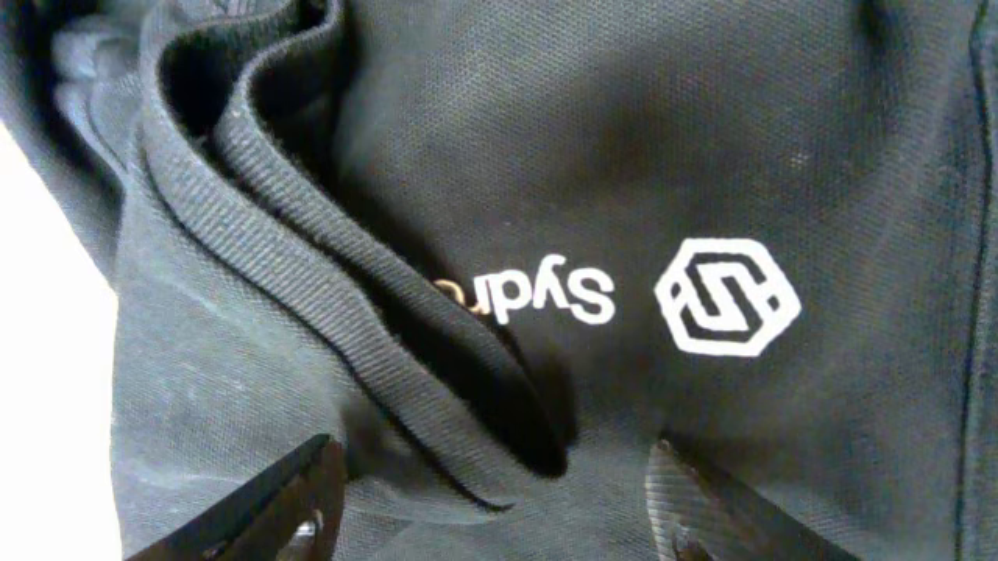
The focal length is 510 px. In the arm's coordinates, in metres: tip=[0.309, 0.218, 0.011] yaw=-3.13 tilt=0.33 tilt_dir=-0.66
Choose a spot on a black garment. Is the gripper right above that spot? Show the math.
Black garment: at (351, 150)
Going straight down, the gripper lands at: (495, 460)
Error right in the picture ~ -0.032 m
Error up in the picture ~ 0.057 m
Picture right, in the arm's axes = (cos(yaw), sin(yaw)) = (cos(-3.13), sin(-3.13)) = (-1.000, -0.012)
Picture up, in the arm's axes = (-sin(yaw), cos(yaw)) = (0.012, -1.000)
Move = error right * picture right + error up * picture up = -0.032 * (-1.000, -0.012) + 0.057 * (0.012, -1.000) = (0.033, -0.057) m
New position = tip + move = (0.309, 0.218) + (0.033, -0.057) = (0.342, 0.161) m
Length of the move = sqrt(0.033**2 + (-0.057)**2) = 0.066 m
Lined up (within 0.02 m)? 0.066 >= 0.02, so no
